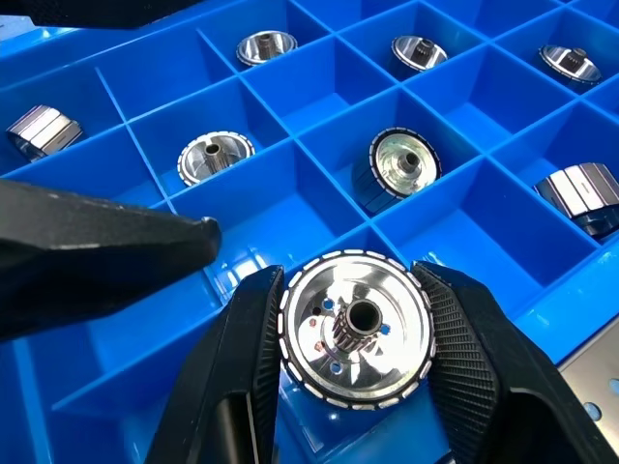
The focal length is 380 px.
Operator: Is pixel (598, 193) more than 210 millimeters from where the picture was taken? Reply YES or NO.
Robot: NO
Operator: Need the farther of the held roller near (353, 332) and pixel (254, 48) from the camera.
Robot: pixel (254, 48)
Operator: From where this photo was taken, how far away is pixel (253, 46)?
Robot: approximately 212 millimeters
Operator: State how much farther from the camera pixel (545, 156) is than pixel (171, 279).
Robot: approximately 129 millimeters
Operator: How far does pixel (380, 328) sit from the held roller near (353, 332)?
Robot: approximately 8 millimeters
Operator: From the viewpoint of this shot, is pixel (380, 328) under 200 millimeters away? Reply YES or NO.
Robot: YES
Operator: Pixel (171, 279) and pixel (253, 46): distance?
Robot: approximately 186 millimeters
